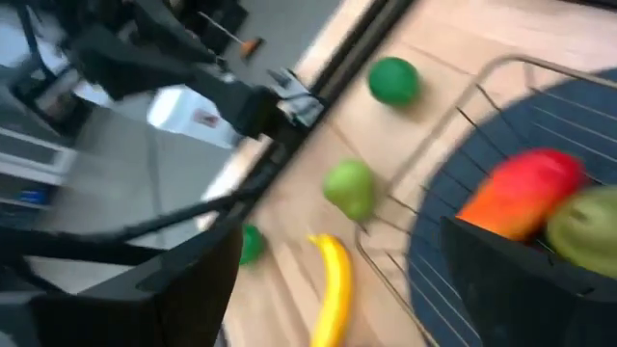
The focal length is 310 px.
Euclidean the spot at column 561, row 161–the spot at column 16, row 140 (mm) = 6817
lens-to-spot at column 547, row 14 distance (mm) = 368
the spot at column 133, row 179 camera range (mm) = 3941
